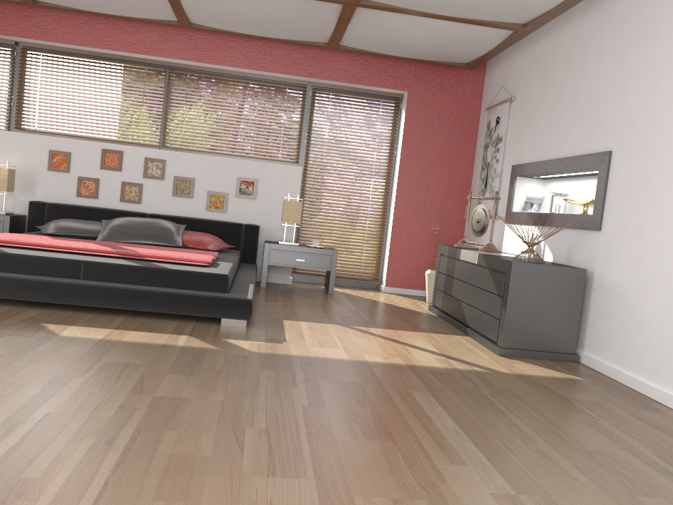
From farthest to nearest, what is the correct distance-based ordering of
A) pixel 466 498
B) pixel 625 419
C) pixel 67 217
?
pixel 67 217 > pixel 625 419 > pixel 466 498

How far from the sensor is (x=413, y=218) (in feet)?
21.9

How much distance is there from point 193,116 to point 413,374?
4.24m

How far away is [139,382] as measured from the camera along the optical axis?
2636mm

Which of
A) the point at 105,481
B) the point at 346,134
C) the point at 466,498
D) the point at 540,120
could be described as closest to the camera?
the point at 105,481

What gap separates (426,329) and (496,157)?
84.2 inches

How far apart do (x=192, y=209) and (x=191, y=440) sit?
4.45 m

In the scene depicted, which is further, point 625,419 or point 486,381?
point 486,381

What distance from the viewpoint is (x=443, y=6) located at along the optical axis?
4.54 metres

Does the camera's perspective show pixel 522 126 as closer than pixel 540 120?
No

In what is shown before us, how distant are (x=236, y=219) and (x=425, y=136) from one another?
2.14 meters

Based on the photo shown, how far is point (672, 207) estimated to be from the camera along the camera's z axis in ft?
11.0

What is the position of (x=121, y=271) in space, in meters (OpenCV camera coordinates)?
(-1.36, 0.12, 4.03)

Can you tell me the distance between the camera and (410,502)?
180 centimetres

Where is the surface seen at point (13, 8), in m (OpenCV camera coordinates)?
(-3.08, -2.32, 6.06)

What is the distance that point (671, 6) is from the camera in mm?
3564

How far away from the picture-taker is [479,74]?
21.7ft

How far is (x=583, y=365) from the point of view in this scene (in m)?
4.01

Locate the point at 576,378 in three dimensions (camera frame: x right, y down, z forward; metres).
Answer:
(1.37, 0.72, 3.62)

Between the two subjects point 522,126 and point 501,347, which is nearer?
point 501,347

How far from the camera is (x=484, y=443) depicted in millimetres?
2355

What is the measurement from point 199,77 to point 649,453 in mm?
5422

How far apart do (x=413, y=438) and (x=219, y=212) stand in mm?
4394
